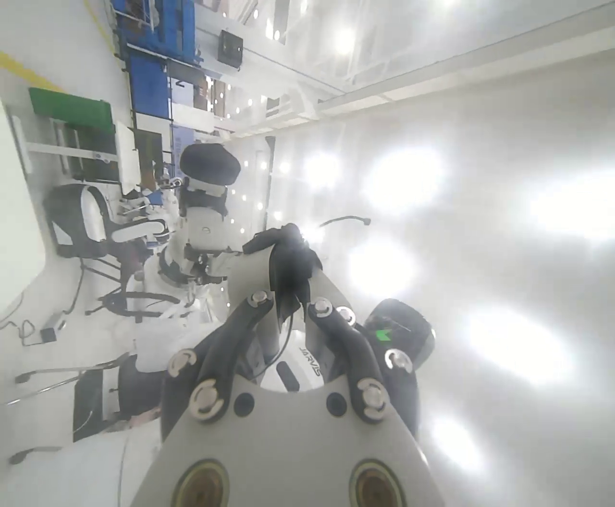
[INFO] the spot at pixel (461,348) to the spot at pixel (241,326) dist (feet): 8.8
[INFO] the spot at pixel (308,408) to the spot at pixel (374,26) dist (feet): 13.2
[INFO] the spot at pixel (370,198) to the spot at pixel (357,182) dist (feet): 1.2
